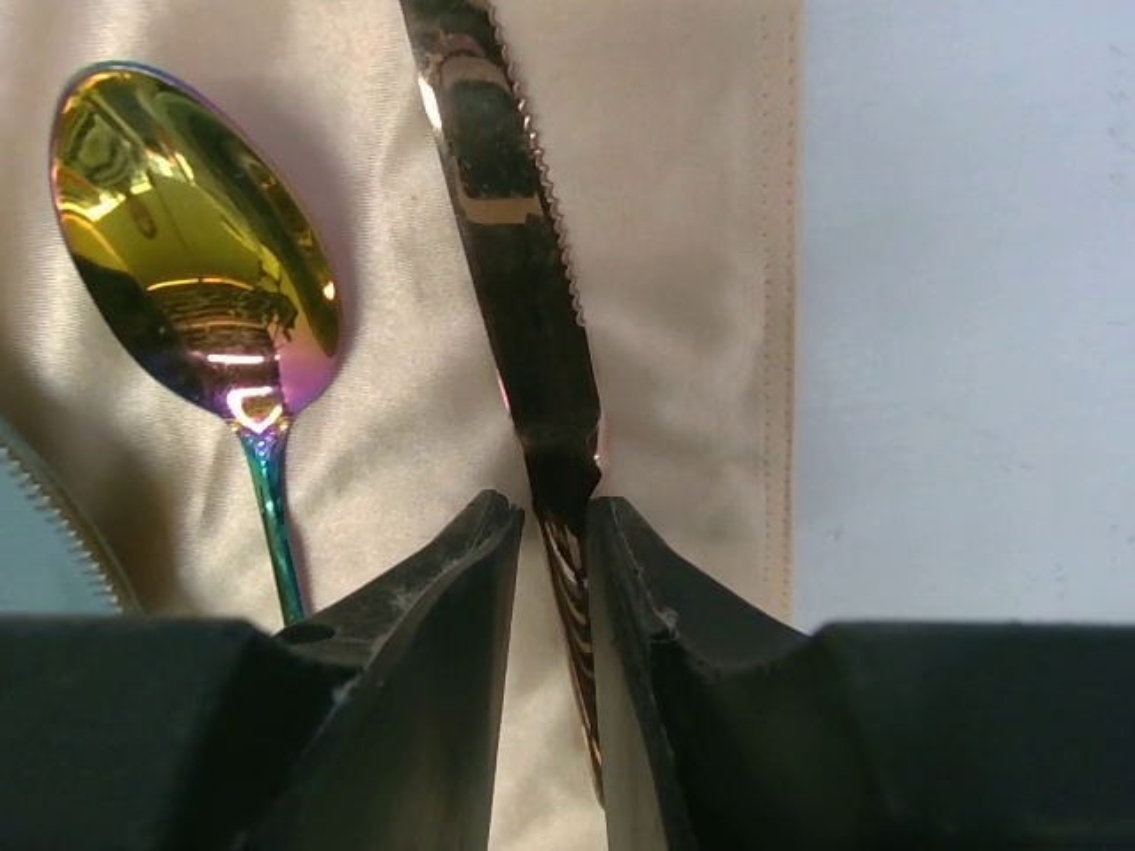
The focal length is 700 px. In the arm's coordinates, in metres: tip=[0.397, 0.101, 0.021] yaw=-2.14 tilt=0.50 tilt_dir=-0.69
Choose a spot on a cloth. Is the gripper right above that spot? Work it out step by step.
Cloth: pixel (664, 98)
Spot straight below the gripper: (550, 498)
Error right in the image ≈ 0.022 m
Error up in the image ≈ 0.081 m
Image right, in the arm's axes = (cos(yaw), sin(yaw)) = (cos(-2.14), sin(-2.14)) = (-0.539, -0.842)
Image up, in the arm's axes = (-sin(yaw), cos(yaw)) = (0.842, -0.539)
Move = error right × image right + error up × image up = 0.022 × (-0.539, -0.842) + 0.081 × (0.842, -0.539) = (0.056, -0.062) m
Goal = tip + move = (0.397, 0.101) + (0.056, -0.062) = (0.453, 0.039) m
Length of the move = √(0.056² + (-0.062)²) = 0.084 m
Lined up (within 0.02 m)? 0.084 ≥ 0.02, so no
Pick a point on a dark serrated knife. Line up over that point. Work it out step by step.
Dark serrated knife: pixel (502, 195)
Spot straight below the gripper: (550, 498)
Error right in the image ≈ -0.009 m
Error up in the image ≈ 0.063 m
Image right, in the arm's axes = (cos(yaw), sin(yaw)) = (cos(-2.14), sin(-2.14)) = (-0.539, -0.842)
Image up, in the arm's axes = (-sin(yaw), cos(yaw)) = (0.842, -0.539)
Move = error right × image right + error up × image up = -0.009 × (-0.539, -0.842) + 0.063 × (0.842, -0.539) = (0.058, -0.026) m
Goal = tip + move = (0.397, 0.101) + (0.058, -0.026) = (0.455, 0.075) m
Length of the move = √(0.058² + (-0.026)²) = 0.064 m
Lined up already (within 0.02 m)? 0.064 ≥ 0.02, so no
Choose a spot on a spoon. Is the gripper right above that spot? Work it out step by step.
Spoon: pixel (203, 265)
Spot straight below the gripper: (550, 498)
Error right in the image ≈ -0.056 m
Error up in the image ≈ 0.054 m
Image right, in the arm's axes = (cos(yaw), sin(yaw)) = (cos(-2.14), sin(-2.14)) = (-0.539, -0.842)
Image up, in the arm's axes = (-sin(yaw), cos(yaw)) = (0.842, -0.539)
Move = error right × image right + error up × image up = -0.056 × (-0.539, -0.842) + 0.054 × (0.842, -0.539) = (0.076, 0.018) m
Goal = tip + move = (0.397, 0.101) + (0.076, 0.018) = (0.473, 0.119) m
Length of the move = √(0.076² + 0.018²) = 0.078 m
Lined up (within 0.02 m)? 0.078 ≥ 0.02, so no
